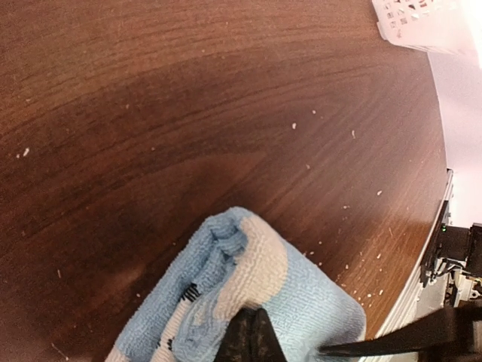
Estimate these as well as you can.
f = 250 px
Question: Is the blue towel seen at 236,264 more than 10mm off-axis relative to the gripper?
Answer: Yes

Question: right or left: which way should the white basket seen at 429,26 be moved, in this photo, to come into line with the gripper?
Answer: Left

Question: would the white basket seen at 429,26 travel farther from the camera or closer to it on its way to the blue towel seen at 236,264?
Answer: Closer

Question: In the photo, compared with the white basket seen at 429,26, is the blue towel seen at 236,264 down or up?
Answer: Down

